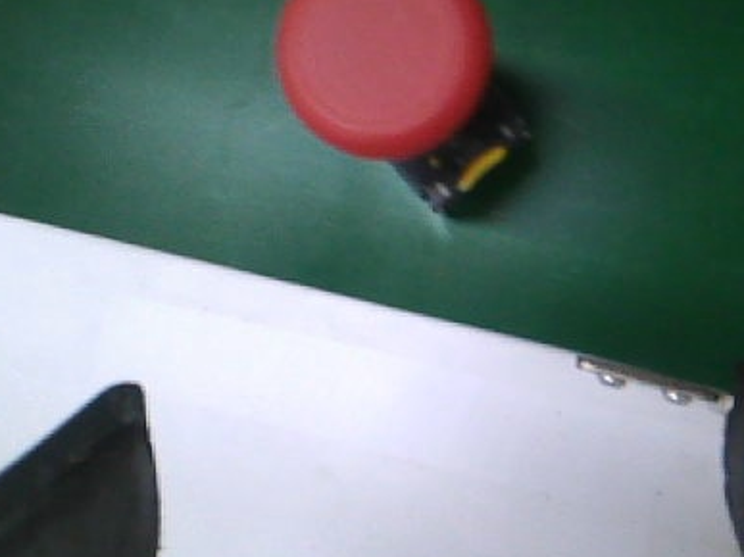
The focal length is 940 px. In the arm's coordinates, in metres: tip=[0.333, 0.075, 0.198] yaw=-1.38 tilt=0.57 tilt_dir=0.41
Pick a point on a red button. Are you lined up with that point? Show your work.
Red button: pixel (385, 47)
Going straight down, the gripper lands at: (534, 407)
Gap right in the image ~ -0.015 m
Gap up in the image ~ 0.065 m
Image right, in the arm's axes = (cos(yaw), sin(yaw)) = (cos(-1.38), sin(-1.38)) = (0.190, -0.982)
Image up, in the arm's axes = (-sin(yaw), cos(yaw)) = (0.982, 0.190)
Move = gap right * image right + gap up * image up = -0.015 * (0.190, -0.982) + 0.065 * (0.982, 0.190) = (0.061, 0.027) m
Target = tip + move = (0.333, 0.075) + (0.061, 0.027) = (0.394, 0.102) m
Distance to move = sqrt(0.061**2 + 0.027**2) = 0.067 m
Lined up (within 0.02 m)? 0.067 >= 0.02, so no
